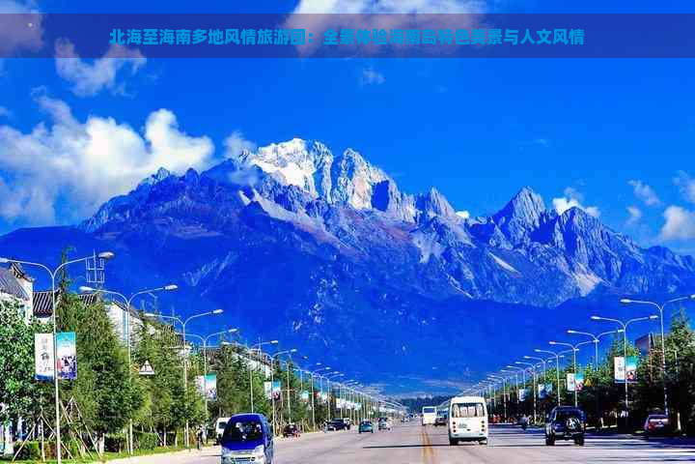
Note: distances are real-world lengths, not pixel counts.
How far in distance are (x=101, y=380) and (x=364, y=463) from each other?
77.0 feet

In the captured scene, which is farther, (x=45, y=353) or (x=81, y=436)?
(x=81, y=436)

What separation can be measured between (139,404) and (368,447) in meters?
14.8

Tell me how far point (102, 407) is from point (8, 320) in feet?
45.9

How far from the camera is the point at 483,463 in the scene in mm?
46781

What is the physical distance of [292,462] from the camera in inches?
2093

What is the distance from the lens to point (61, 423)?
2425 inches

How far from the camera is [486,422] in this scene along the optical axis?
244 ft

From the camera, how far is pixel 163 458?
67125 mm

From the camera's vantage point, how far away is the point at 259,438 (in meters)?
46.5

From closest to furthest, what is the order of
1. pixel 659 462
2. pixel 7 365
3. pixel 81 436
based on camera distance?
pixel 659 462
pixel 7 365
pixel 81 436

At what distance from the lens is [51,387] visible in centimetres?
5981

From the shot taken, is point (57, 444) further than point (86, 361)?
No

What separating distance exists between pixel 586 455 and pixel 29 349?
1021 inches

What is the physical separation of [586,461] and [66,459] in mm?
27525

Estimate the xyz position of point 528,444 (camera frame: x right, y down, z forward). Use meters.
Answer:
(11.35, 13.29, 74.81)

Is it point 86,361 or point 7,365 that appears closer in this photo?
point 7,365

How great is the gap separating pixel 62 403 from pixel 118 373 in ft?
24.3

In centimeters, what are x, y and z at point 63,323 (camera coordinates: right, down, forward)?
(-1559, 500, 6544)

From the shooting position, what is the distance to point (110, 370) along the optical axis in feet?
227

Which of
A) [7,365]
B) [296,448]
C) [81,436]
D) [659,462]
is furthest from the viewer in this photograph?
[296,448]

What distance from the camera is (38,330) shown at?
190ft

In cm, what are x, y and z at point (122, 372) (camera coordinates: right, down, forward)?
(-1305, 813, 6906)
